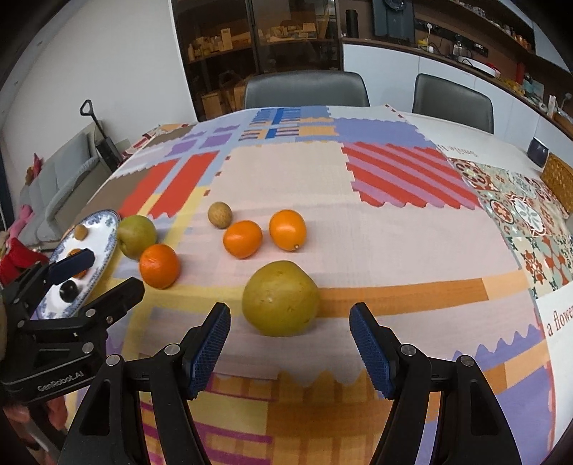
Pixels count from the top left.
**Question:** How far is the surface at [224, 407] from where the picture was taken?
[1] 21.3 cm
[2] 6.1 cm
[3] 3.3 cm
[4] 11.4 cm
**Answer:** 4

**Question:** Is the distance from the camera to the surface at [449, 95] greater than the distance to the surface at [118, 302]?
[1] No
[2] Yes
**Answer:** 2

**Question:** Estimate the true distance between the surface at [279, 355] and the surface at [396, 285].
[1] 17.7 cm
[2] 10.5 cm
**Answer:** 2

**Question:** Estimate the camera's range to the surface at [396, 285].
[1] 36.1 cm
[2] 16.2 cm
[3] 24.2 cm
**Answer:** 2

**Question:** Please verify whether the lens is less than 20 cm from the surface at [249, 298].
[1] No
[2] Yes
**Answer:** 2

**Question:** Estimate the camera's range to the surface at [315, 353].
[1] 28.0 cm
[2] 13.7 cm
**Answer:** 2

